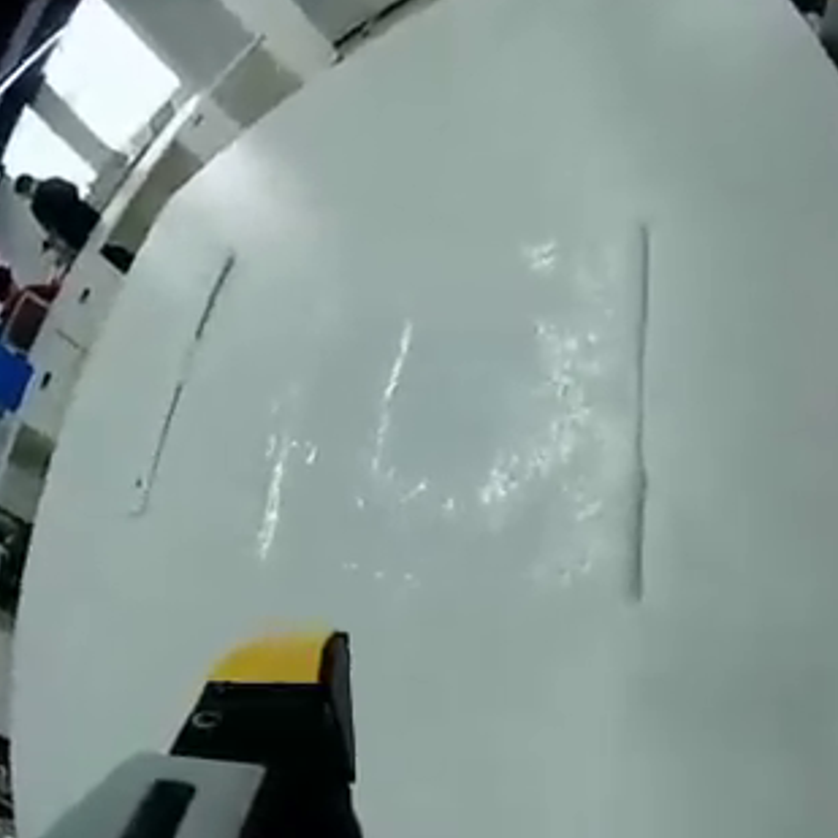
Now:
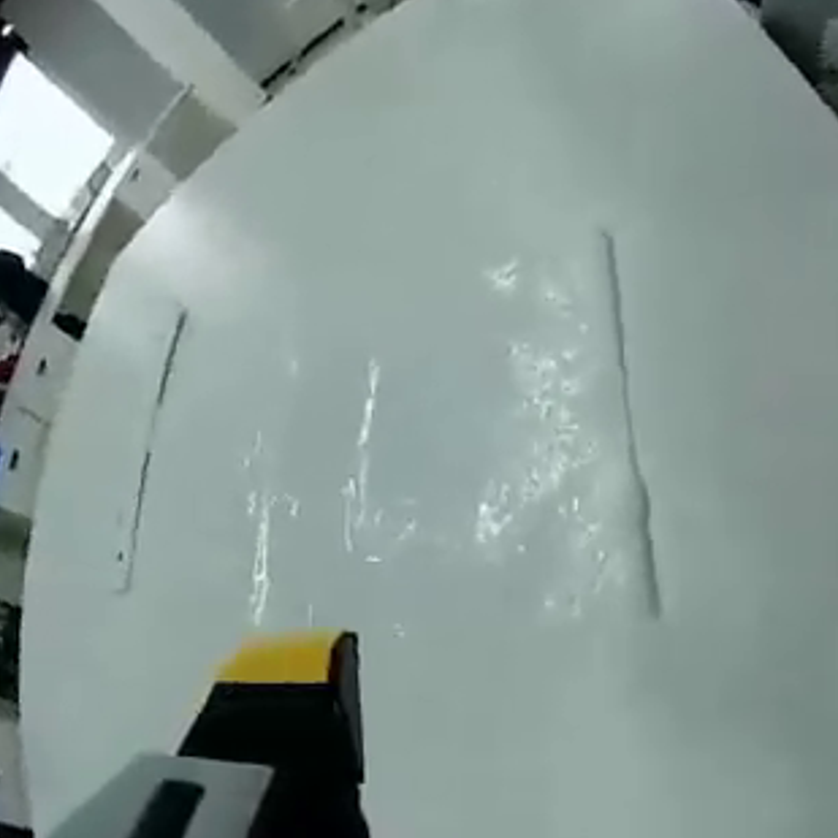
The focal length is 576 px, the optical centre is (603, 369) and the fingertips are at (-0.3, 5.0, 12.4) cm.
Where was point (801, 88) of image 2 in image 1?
out of view
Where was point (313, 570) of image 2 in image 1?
[322, 518]
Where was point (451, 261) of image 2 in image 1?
[493, 236]
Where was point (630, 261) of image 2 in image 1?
[663, 256]
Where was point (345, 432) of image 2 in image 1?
[371, 388]
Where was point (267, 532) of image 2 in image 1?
[281, 474]
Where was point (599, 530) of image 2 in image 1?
[597, 510]
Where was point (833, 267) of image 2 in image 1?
out of view
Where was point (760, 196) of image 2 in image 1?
[797, 206]
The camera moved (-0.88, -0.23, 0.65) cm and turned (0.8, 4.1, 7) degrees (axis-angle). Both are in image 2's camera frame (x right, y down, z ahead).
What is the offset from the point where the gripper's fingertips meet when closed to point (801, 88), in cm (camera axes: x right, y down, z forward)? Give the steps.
Same point in image 1: out of view, so can't triangulate
Depth ≈ 25.8 cm
Right of the camera ≈ 10.2 cm
Down from the camera ≈ -14.5 cm
Offset = (right, down, depth) − fingertips = (10.2, -14.5, 25.8) − (-0.3, 5.0, 12.4) = (10.5, -19.5, 13.4) cm
Would closing now pinch that exact spot? no
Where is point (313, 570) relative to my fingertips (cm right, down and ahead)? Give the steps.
Same point in image 1: (322, 518)
Lens distortion: too large to triangulate
Depth ≈ 25.2 cm
Right of the camera ≈ -14.7 cm
Down from the camera ≈ 10.2 cm
Offset = (right, down, depth) − fingertips = (-14.7, 10.2, 25.2) − (-0.3, 5.0, 12.4) = (-14.4, 5.2, 12.8) cm
Would closing now pinch that exact spot? no
